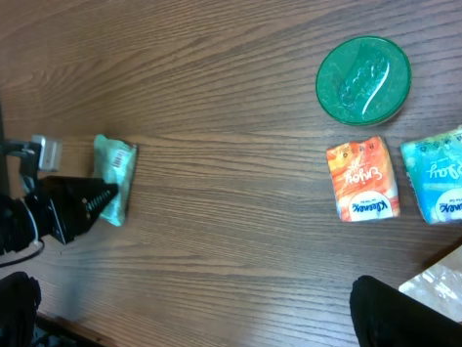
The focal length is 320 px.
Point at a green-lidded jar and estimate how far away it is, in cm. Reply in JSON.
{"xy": [364, 71], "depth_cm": 23.5}
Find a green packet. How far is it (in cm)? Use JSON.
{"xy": [115, 154], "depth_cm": 47.0}
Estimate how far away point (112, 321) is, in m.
0.539
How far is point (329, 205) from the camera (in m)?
0.337
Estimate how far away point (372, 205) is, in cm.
28.9
